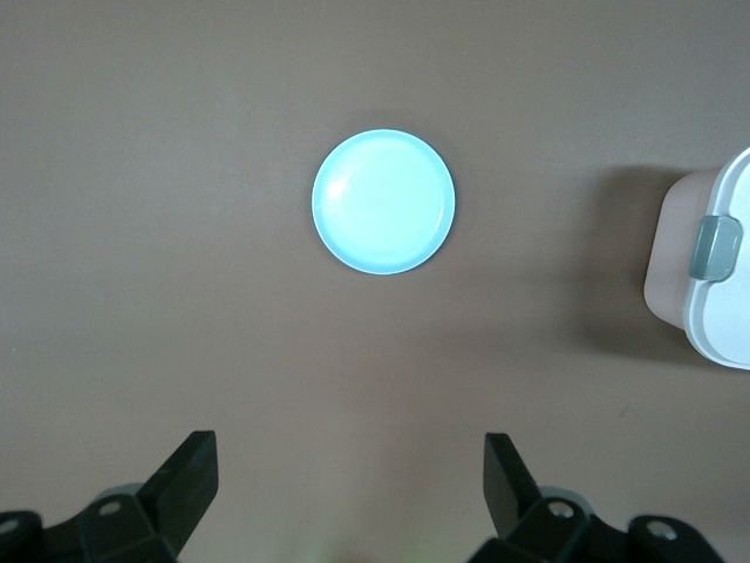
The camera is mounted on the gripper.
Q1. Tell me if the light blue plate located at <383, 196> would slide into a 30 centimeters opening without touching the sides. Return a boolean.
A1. true

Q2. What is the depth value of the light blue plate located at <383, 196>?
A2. 59.9 centimeters

